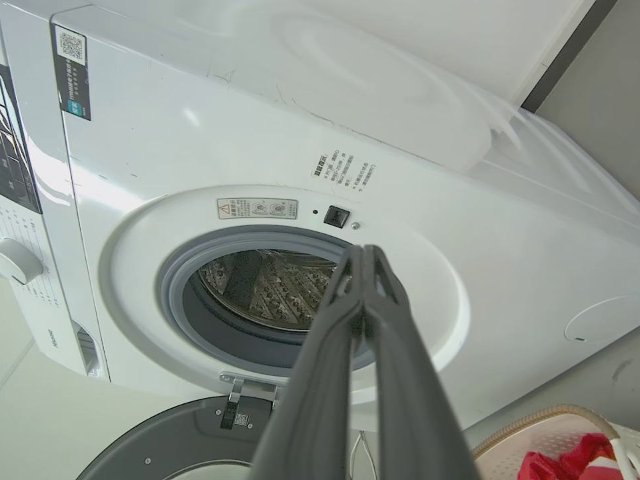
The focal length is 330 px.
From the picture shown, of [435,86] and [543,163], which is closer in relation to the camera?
[543,163]

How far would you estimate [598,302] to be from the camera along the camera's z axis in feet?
1.209

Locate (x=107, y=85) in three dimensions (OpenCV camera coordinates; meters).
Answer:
(-0.158, -0.115, 0.256)

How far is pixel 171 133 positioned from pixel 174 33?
0.082m

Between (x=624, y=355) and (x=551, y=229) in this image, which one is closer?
(x=551, y=229)

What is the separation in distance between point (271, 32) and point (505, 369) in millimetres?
580

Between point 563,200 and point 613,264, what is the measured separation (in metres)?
0.099

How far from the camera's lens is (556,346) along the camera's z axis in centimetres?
44.0

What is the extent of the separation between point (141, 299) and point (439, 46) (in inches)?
30.45

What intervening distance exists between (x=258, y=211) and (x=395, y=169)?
14.9cm

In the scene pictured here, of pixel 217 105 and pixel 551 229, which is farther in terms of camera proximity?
pixel 551 229

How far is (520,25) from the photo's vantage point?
2.166 ft

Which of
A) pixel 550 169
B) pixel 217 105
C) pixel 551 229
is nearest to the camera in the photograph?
pixel 217 105

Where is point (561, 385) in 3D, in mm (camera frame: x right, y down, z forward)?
(413, 250, 511)

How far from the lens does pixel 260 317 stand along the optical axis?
655 millimetres

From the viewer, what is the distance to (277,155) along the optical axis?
0.278 metres

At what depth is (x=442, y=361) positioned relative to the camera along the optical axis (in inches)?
19.19

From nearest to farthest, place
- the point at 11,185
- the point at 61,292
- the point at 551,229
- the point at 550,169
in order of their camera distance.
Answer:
the point at 551,229
the point at 11,185
the point at 550,169
the point at 61,292

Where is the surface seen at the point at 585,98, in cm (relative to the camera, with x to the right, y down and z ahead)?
(56.5, -30.5, 62.4)

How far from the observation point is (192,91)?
25.2cm

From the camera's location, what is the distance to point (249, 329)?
2.023 feet

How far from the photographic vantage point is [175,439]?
53.7 cm

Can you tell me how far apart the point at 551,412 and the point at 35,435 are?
1277mm
